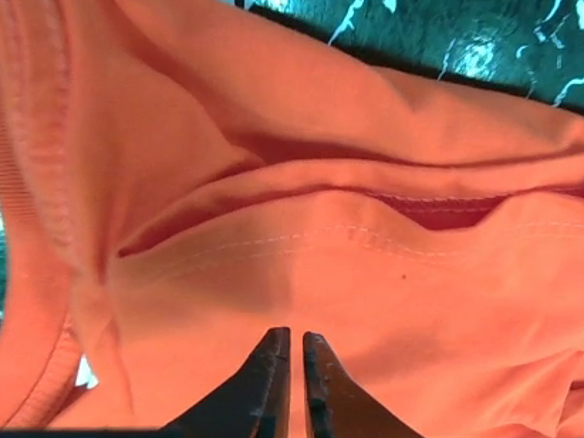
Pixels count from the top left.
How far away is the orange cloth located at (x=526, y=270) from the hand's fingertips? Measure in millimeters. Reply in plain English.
Distance from the fingertips to the orange cloth: 86 millimetres.
